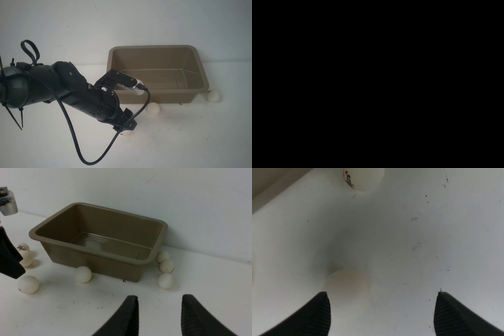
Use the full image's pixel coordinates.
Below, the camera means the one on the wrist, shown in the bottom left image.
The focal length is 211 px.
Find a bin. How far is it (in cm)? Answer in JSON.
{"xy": [93, 250], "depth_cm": 48.0}
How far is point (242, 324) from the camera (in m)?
0.470
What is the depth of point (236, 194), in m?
0.557
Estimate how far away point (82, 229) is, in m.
0.696
